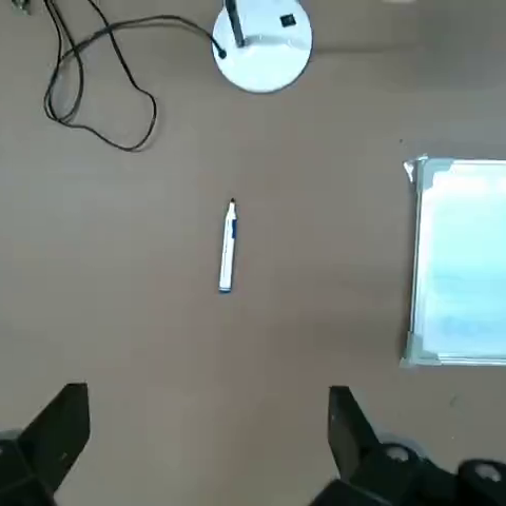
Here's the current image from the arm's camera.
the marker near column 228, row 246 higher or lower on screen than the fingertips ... higher
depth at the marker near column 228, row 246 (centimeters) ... 59.4
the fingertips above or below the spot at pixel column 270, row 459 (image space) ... above
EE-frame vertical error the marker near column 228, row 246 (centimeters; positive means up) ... 1.3
